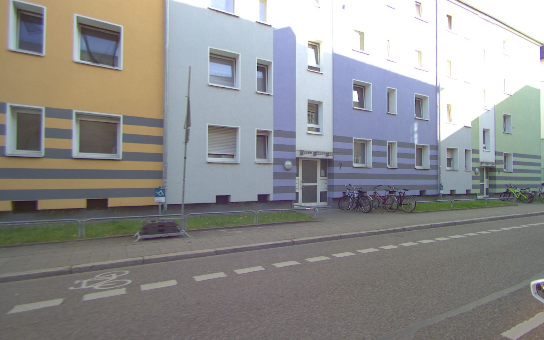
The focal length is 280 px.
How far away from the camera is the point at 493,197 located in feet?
63.5

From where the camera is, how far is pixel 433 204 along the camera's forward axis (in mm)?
13189

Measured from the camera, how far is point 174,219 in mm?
8307

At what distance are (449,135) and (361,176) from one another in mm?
7811

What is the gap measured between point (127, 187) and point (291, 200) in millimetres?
6510

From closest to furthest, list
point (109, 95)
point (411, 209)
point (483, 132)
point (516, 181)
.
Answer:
1. point (109, 95)
2. point (411, 209)
3. point (483, 132)
4. point (516, 181)

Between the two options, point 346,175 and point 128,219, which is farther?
point 346,175

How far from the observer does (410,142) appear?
15.5 metres

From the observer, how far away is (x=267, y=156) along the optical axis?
38.3 ft

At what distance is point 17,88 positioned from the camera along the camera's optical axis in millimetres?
7617

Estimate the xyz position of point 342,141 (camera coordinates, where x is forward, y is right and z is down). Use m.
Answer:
(13.24, 3.25, -1.38)

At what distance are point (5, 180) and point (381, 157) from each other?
47.9 feet

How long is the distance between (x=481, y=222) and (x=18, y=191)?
47.2ft

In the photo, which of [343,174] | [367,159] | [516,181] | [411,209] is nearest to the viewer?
[411,209]

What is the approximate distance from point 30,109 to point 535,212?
2016cm

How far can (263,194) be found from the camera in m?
11.7

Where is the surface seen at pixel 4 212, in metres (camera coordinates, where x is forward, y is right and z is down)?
(7.56, -7.30, 1.06)

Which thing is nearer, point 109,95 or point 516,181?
point 109,95

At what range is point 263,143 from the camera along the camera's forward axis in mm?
11986

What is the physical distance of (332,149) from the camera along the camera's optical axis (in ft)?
42.1

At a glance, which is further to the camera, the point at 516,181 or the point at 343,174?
the point at 516,181

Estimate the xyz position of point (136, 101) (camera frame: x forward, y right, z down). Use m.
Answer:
(9.10, -4.49, -2.20)

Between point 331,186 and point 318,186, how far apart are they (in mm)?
580
